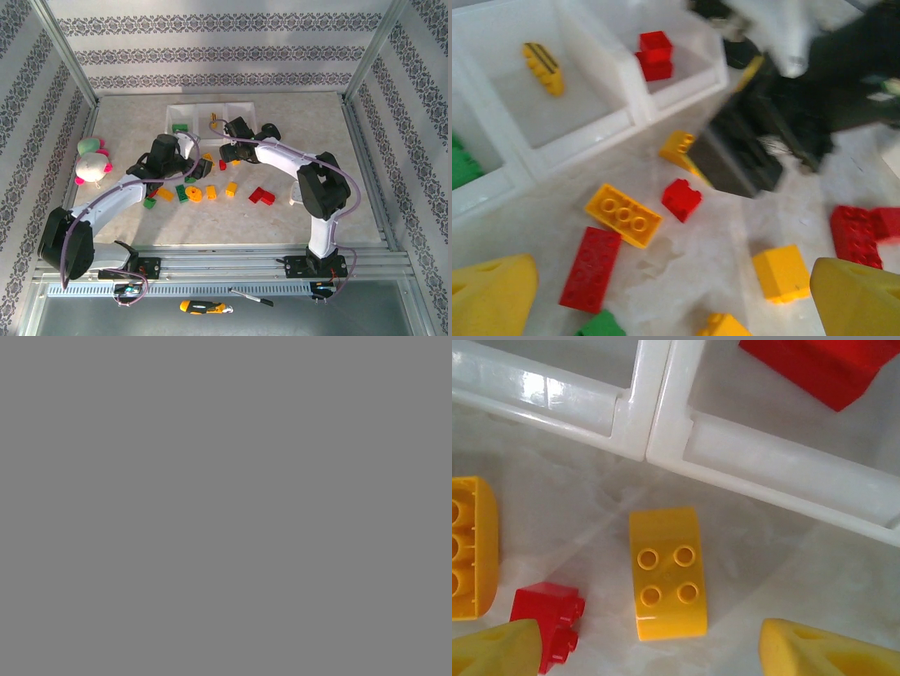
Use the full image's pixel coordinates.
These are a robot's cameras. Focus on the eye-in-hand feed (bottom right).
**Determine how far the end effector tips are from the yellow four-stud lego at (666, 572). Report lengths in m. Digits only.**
0.050

